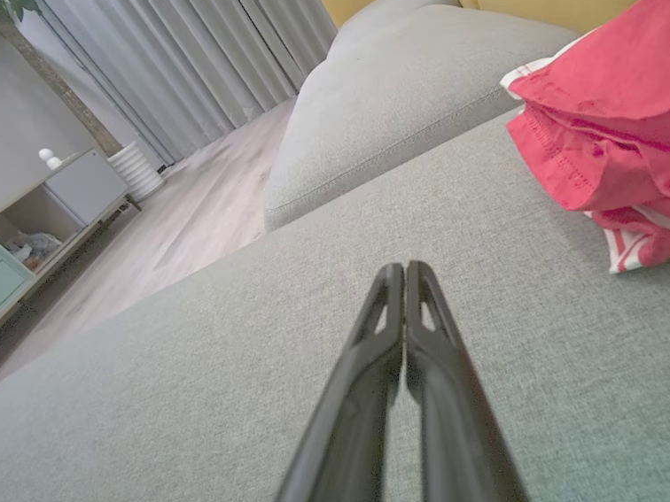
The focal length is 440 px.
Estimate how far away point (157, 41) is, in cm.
334.9
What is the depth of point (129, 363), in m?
0.351
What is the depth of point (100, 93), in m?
3.437
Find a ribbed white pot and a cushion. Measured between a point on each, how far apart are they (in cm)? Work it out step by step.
Ribbed white pot: at (129, 163), depth: about 304.1 cm
Cushion: at (397, 94), depth: about 67.7 cm
Gap across the image: about 192.5 cm
Depth gap = 304.1 - 67.7 = 236.4 cm
Straight-line distance = sqrt(gap across the image^2 + depth gap^2) = sqrt(192.5^2 + 236.4^2) = 304.9 cm
